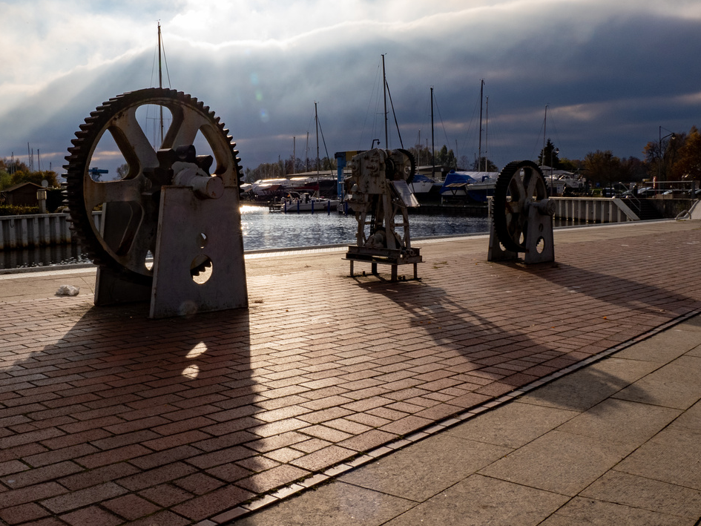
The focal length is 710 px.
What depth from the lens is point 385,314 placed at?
799cm

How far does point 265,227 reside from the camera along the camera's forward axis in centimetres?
4758

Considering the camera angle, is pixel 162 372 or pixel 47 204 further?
pixel 47 204

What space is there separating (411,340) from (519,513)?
140 inches

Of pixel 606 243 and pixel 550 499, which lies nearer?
pixel 550 499

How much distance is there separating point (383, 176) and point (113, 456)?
7961 millimetres

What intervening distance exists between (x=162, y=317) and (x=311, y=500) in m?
4.82

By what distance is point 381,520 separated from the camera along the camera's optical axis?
3.10 meters

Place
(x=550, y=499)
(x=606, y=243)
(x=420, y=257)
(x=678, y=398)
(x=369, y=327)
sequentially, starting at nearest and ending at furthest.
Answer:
1. (x=550, y=499)
2. (x=678, y=398)
3. (x=369, y=327)
4. (x=420, y=257)
5. (x=606, y=243)

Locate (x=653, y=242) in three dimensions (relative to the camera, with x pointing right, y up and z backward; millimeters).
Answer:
(7520, 543, -18448)

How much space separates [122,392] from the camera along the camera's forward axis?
192 inches

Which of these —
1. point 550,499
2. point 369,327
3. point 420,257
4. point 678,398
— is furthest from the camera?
point 420,257

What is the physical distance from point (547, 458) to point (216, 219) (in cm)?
522

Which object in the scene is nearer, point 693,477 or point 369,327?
point 693,477

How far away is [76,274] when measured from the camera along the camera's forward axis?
11.2 m

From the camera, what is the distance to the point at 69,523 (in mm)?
2951

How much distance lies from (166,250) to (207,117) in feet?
7.18

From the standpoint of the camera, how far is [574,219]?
179 feet

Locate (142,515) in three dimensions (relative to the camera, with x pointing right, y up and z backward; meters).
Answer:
(-0.90, -1.09, -3.05)

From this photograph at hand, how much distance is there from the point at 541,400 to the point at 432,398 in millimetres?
735

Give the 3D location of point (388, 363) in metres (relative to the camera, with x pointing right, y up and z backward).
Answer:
(0.30, -0.81, -5.84)

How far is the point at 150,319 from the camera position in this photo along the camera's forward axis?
7.62 metres

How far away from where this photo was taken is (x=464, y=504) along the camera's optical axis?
10.7 ft
